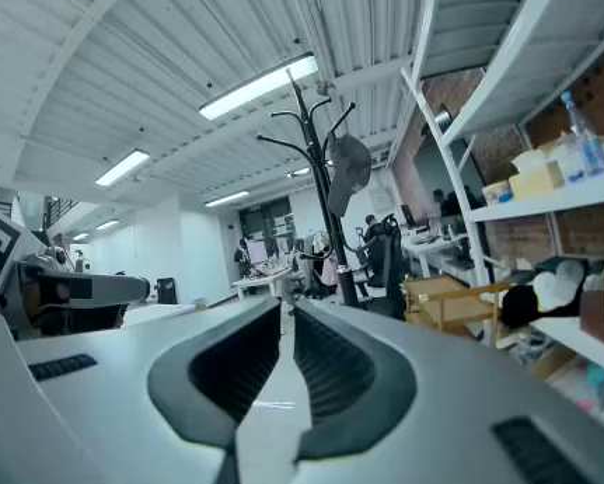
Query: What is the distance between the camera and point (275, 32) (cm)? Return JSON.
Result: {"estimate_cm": 126}
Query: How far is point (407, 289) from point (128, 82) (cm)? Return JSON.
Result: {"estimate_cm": 292}
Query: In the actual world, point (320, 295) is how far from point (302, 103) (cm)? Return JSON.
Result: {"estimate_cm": 257}
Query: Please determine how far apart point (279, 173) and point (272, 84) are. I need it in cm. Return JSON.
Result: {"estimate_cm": 273}
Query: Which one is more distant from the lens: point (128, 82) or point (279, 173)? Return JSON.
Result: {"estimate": "point (279, 173)"}
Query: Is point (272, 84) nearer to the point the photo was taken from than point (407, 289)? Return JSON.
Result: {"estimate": false}
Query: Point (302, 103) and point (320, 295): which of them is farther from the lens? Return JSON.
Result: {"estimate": "point (320, 295)"}
